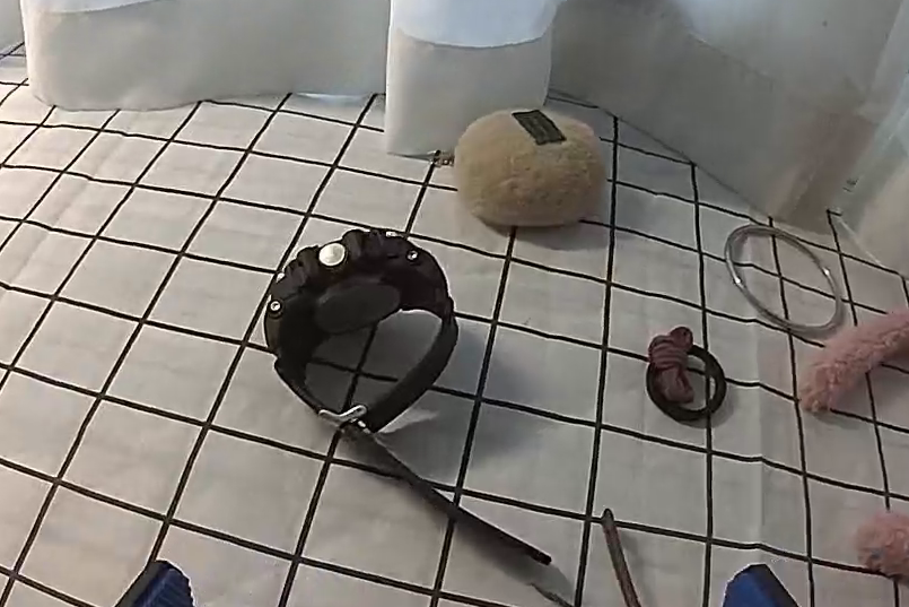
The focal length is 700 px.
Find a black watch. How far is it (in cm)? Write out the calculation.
Pixel: (355, 282)
Edges: (294, 256), (427, 389)
Size in pixels = √((427 − 294)² + (389 − 256)²) = 188 px
True size ≈ 6.3 cm
Depth = focal length × true size / size in pixels = 700 × 6.3 / 188 = 23.5 cm
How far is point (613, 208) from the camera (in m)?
0.33
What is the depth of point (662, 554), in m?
0.23
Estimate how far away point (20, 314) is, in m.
0.25
